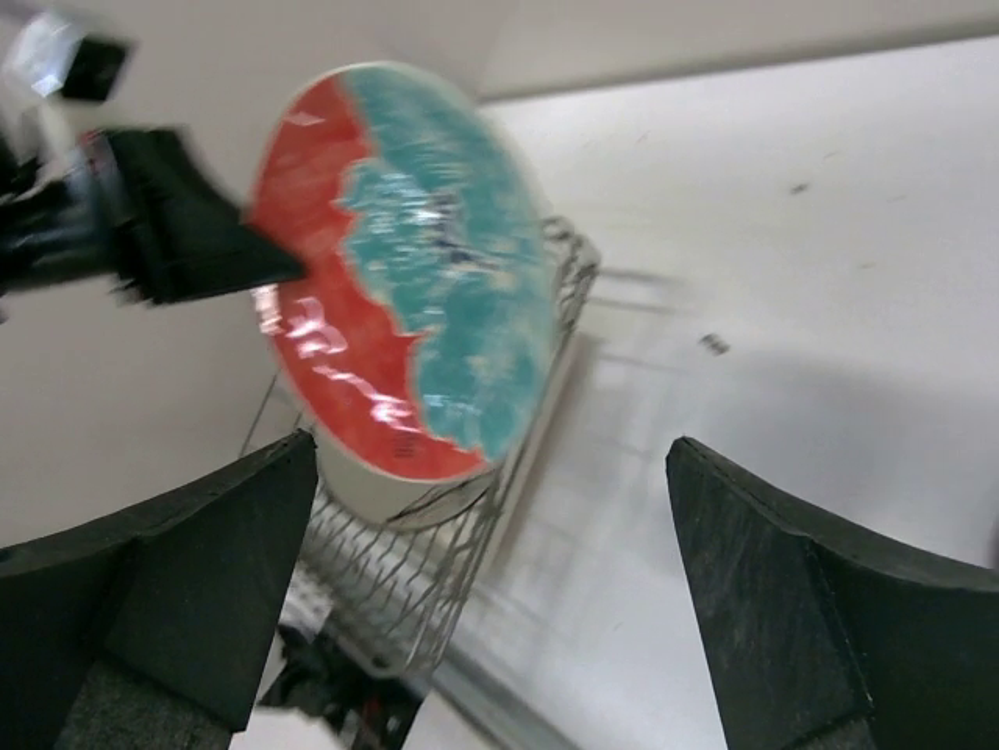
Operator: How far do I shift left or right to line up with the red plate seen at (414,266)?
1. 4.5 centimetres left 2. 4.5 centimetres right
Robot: 1
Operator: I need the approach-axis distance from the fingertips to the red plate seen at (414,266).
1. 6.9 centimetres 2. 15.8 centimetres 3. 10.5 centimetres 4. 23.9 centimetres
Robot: 2
